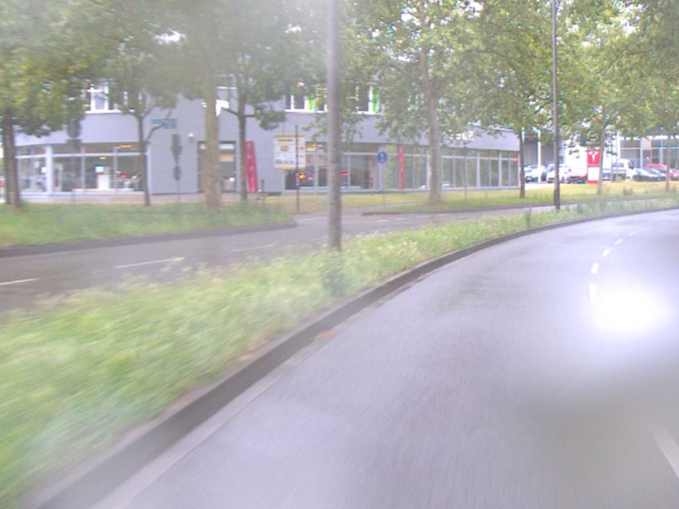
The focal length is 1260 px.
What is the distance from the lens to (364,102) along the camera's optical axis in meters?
65.2

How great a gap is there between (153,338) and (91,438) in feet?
9.65

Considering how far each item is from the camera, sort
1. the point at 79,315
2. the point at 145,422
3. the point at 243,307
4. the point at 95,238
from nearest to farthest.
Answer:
the point at 145,422 → the point at 79,315 → the point at 243,307 → the point at 95,238

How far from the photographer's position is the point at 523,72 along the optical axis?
7008cm

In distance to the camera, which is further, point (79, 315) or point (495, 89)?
point (495, 89)

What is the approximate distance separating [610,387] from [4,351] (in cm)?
454

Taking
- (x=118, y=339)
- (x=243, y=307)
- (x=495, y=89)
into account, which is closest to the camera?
(x=118, y=339)

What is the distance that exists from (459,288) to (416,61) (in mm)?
52467

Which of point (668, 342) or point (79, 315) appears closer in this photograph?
point (79, 315)

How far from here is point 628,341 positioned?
1312 cm

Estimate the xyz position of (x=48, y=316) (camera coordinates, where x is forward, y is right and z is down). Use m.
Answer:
(10.61, -2.34, 0.47)

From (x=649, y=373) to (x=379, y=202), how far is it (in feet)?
206

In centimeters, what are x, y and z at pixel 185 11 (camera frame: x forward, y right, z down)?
(3764, -450, -685)

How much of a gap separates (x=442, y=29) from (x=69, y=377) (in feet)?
176

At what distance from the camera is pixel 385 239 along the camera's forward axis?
2542 cm

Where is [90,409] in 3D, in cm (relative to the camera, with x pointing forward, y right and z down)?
(718, -135, 81)

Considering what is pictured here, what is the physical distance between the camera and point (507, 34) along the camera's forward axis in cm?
6152

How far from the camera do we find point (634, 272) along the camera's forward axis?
926 inches

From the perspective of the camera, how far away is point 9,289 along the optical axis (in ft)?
61.3

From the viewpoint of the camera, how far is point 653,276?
22.3 meters

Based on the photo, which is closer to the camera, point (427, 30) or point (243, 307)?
point (243, 307)

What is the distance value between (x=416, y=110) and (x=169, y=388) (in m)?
62.0

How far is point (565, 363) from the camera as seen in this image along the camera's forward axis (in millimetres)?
11102
